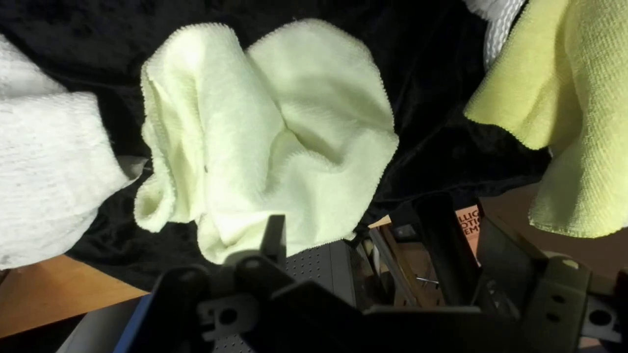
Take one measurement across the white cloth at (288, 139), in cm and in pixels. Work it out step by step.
Physical span ~ 15.0 cm
Edges: (149, 146), (396, 135)
Span in pixels = sqrt((396 - 149)**2 + (146 - 135)**2) = 247 px
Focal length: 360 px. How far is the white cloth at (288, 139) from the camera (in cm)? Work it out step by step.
Distance from the camera = focal length * physical span / span in pixels = 360 * 15.0 / 247 = 21.9 cm
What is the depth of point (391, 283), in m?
1.925
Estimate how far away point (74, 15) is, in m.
0.218
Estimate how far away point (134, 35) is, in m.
0.227
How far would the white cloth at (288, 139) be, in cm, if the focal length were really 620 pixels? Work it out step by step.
Distance from the camera = focal length * physical span / span in pixels = 620 * 15.0 / 247 = 37.7 cm
